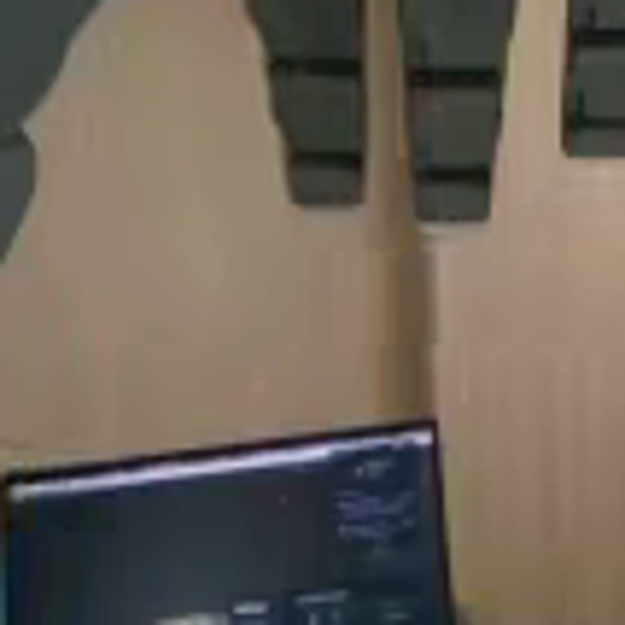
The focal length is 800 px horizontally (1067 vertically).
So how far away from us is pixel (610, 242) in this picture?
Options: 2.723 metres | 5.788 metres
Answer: 2.723 metres
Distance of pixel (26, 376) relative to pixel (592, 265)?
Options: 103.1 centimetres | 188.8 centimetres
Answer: 188.8 centimetres
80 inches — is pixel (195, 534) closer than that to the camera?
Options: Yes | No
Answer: Yes
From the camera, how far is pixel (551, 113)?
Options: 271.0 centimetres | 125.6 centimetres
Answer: 271.0 centimetres
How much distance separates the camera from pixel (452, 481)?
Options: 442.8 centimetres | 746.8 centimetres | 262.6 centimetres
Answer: 262.6 centimetres
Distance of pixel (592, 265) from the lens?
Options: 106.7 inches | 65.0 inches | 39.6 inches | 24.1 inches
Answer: 106.7 inches
